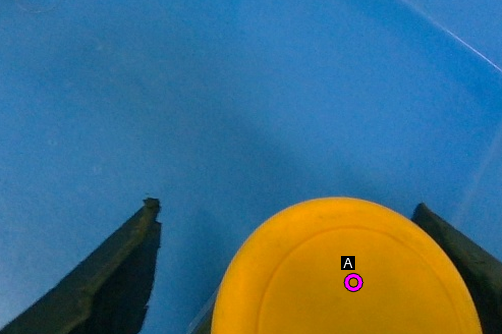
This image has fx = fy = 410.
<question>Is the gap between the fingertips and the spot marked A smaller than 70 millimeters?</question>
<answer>yes</answer>
